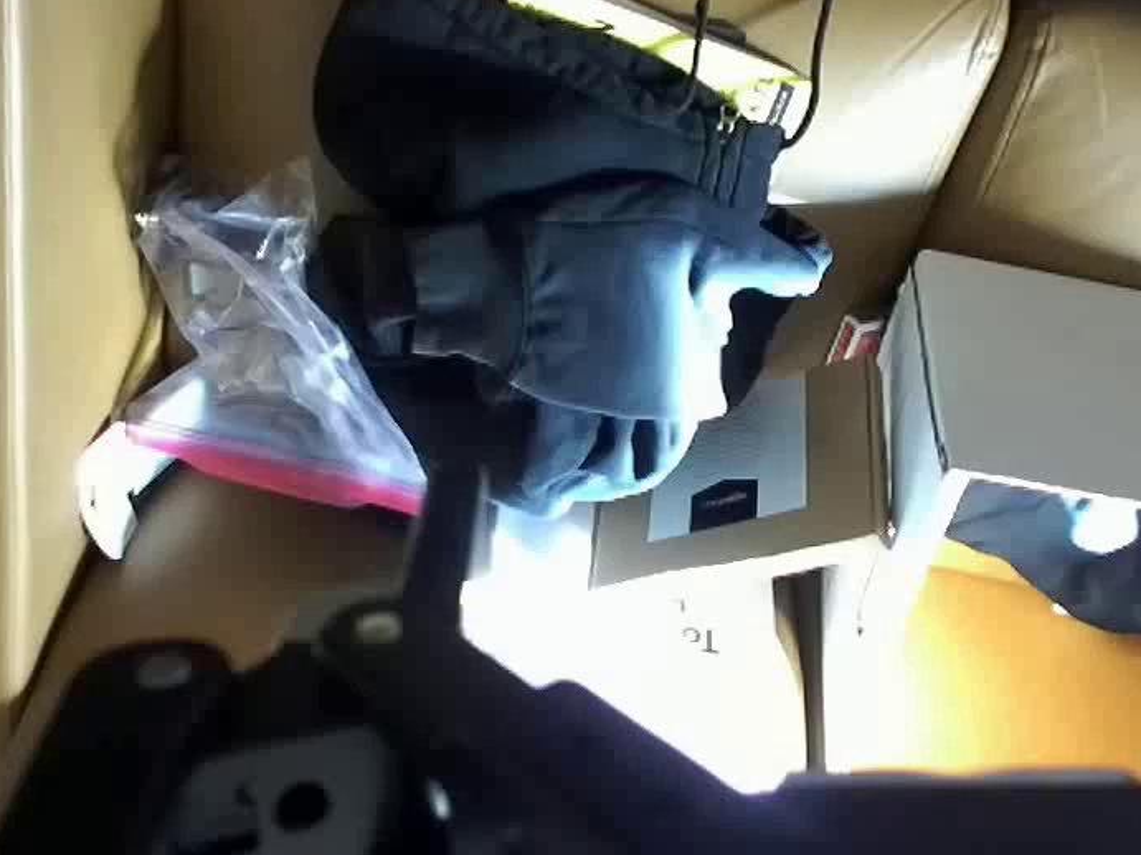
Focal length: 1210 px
Prompt: Hey, how wide's the dark garment near (577, 263)? Give it in millimetres. Use a full sentence.
Response: The dark garment near (577, 263) measures 365 millimetres across.

Prompt: Tell me the distance from the camera to the dark garment near (577, 263). Give it in millimetres. Use a full sentence.
Response: From the lens, the dark garment near (577, 263) is about 751 millimetres away.

